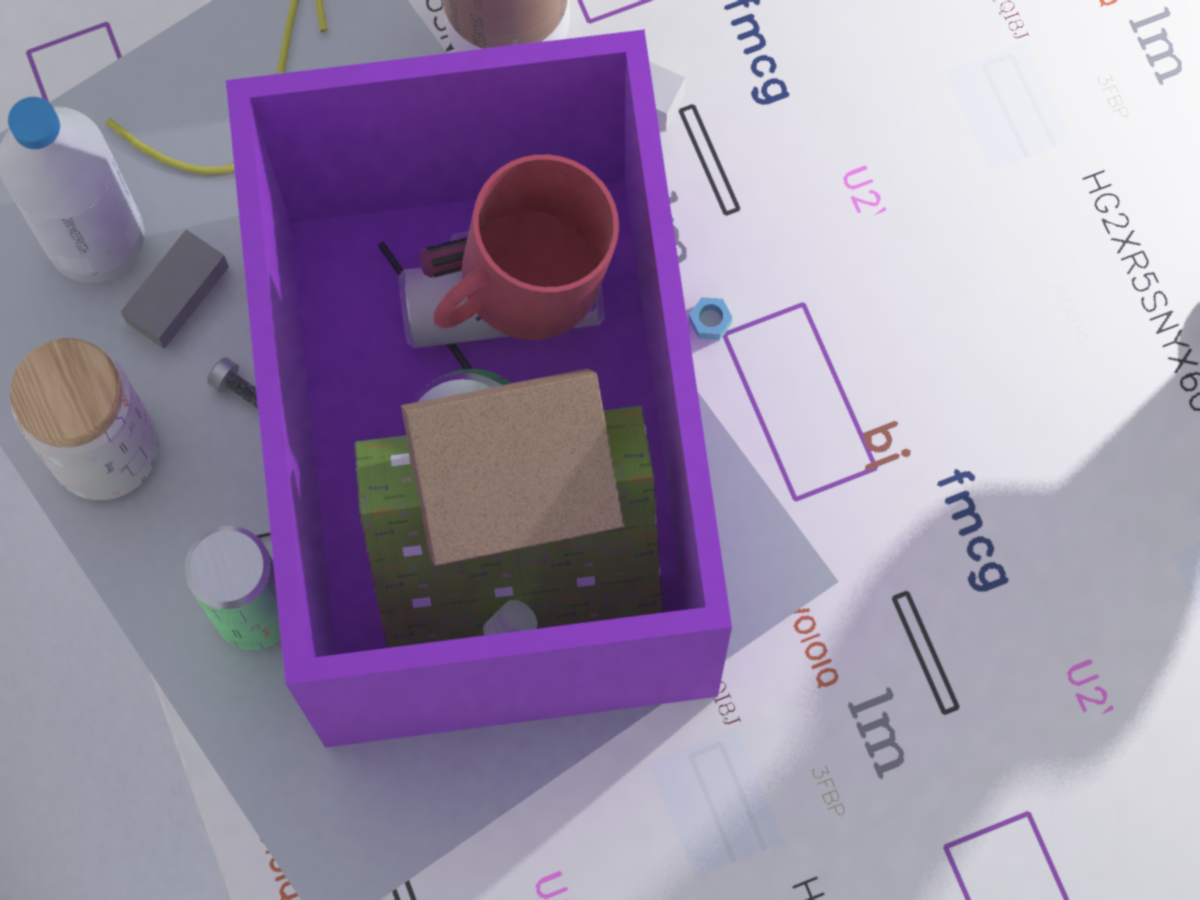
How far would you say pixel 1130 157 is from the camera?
1.868 metres

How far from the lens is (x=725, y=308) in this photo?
182.5 cm

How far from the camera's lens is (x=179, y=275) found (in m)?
1.822

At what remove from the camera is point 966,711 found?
5.783 feet

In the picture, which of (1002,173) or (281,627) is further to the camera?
(1002,173)

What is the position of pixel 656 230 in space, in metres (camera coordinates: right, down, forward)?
(0.034, -0.133, 1.621)

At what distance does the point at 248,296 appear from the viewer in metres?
1.611

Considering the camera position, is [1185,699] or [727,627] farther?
[1185,699]

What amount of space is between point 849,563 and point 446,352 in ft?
1.012

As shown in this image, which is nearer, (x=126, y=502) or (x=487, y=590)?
(x=487, y=590)

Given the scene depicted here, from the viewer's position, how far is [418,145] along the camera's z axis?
1.753m

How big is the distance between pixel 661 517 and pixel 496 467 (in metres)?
0.228

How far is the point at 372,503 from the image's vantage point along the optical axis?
5.312ft

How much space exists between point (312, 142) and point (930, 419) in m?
0.455

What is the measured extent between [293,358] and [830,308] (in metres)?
0.374

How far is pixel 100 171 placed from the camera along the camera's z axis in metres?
1.713

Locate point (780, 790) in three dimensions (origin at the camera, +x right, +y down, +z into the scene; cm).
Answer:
(11.8, 22.2, 174.9)
